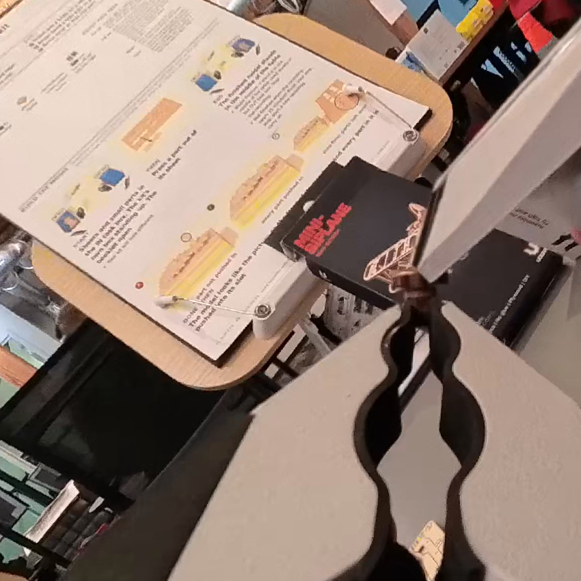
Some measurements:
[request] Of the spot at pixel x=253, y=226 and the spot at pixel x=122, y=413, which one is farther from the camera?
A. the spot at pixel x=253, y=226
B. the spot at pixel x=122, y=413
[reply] B
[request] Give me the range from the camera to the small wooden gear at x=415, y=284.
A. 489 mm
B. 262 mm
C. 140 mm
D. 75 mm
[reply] C
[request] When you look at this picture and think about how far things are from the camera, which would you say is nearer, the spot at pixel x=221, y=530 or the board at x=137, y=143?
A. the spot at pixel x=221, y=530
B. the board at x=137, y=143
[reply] A
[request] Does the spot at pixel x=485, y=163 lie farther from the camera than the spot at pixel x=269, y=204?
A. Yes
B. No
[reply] B
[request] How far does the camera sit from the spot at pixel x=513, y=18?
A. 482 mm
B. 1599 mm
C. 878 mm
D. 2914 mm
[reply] D
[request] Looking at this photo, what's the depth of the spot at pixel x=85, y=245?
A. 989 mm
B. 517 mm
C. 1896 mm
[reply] B
